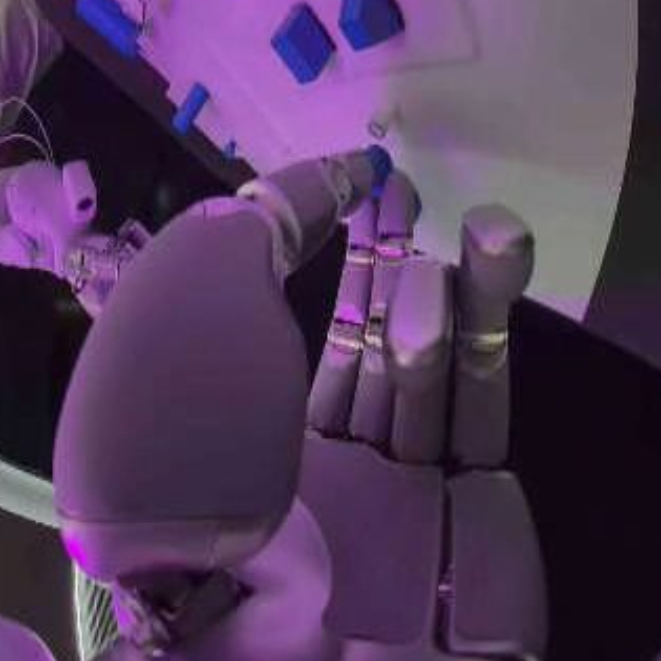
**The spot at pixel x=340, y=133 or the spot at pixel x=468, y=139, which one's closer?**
spot at pixel x=468, y=139

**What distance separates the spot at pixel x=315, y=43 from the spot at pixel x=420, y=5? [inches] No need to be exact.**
2

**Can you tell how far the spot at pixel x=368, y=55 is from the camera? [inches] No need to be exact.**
3

